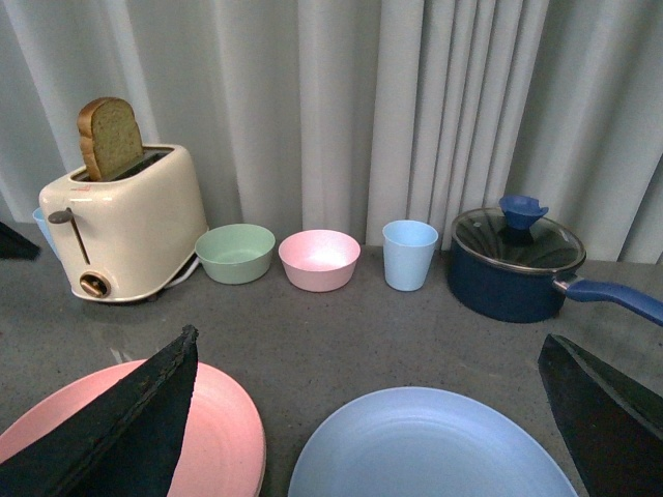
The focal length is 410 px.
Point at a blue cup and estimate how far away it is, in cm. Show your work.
Pixel: (404, 233)
Opposite edges: (410, 220), (410, 290)
Apparent size = 290 - 220 = 70 px
Physical size ≈ 10.1 cm
Depth = focal length · physical size / apparent size = 410 · 10.1 / 70 = 59.2 cm
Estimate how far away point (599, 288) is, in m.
0.451
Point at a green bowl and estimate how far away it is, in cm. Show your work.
Pixel: (233, 253)
Opposite edges: (197, 254), (271, 254)
Apparent size = 271 - 197 = 74 px
Physical size ≈ 10.8 cm
Depth = focal length · physical size / apparent size = 410 · 10.8 / 74 = 59.8 cm
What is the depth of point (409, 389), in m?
0.399
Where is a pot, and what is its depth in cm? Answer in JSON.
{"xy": [516, 259], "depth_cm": 49.4}
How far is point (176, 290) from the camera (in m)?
0.573
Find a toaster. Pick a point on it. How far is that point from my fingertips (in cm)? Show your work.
Where the fingertips would meet: pixel (364, 346), depth ≈ 10.0 cm
Toaster: pixel (125, 230), depth ≈ 48.7 cm
Ahead = object depth - fingertip depth = 48.7 - 10.0 = 38.7 cm
Right of the fingertips ≈ -25.2 cm
Down from the fingertips ≈ -5.0 cm
Total distance = √(ahead² + right² + down²) = √(38.7² + (-25.2)² + (-5.0)²) = 46.5 cm
